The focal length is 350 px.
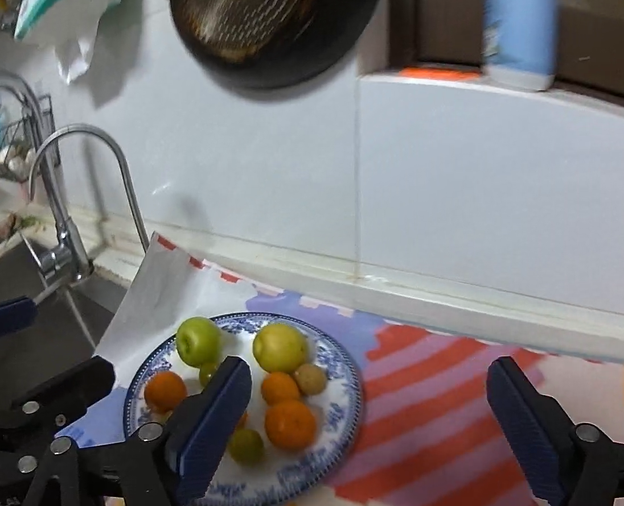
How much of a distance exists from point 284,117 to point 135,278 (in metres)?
0.233

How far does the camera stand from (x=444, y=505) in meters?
0.189

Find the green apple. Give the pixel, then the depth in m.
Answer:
(198,339), 0.307 m

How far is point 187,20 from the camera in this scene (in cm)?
26.4

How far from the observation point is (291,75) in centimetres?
27.8

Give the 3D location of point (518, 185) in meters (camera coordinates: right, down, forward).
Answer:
(0.165, -0.057, 0.246)

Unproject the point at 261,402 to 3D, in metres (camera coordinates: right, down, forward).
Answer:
(-0.047, 0.129, 0.286)

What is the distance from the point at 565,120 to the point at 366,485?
315 mm

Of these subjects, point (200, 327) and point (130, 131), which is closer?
point (200, 327)

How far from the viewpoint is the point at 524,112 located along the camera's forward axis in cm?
21.6

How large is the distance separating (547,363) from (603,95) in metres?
0.268

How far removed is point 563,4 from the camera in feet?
0.653

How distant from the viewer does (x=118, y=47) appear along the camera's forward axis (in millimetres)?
374

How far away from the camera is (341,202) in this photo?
33.6 centimetres

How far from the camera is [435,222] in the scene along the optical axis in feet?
0.985

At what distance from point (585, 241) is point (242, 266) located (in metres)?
0.371

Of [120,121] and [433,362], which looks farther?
[120,121]

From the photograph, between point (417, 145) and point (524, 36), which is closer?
point (524, 36)
